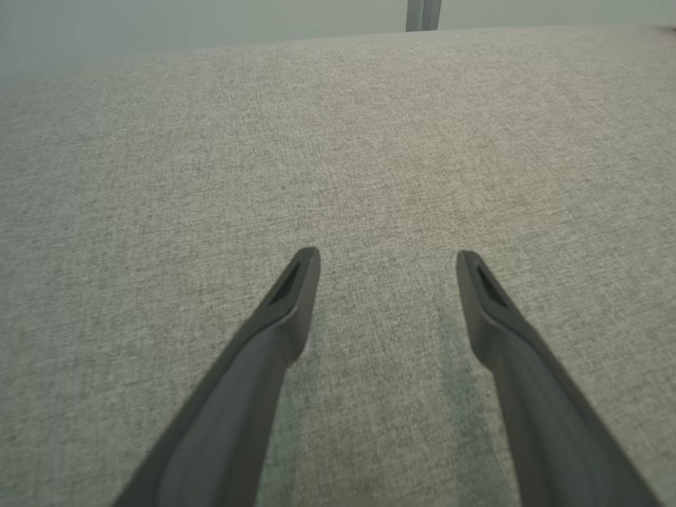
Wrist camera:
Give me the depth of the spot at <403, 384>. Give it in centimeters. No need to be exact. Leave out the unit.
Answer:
11
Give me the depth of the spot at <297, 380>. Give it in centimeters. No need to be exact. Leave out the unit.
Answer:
11
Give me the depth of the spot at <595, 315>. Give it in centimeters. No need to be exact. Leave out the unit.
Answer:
11
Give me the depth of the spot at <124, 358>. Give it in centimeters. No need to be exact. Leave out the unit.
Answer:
12
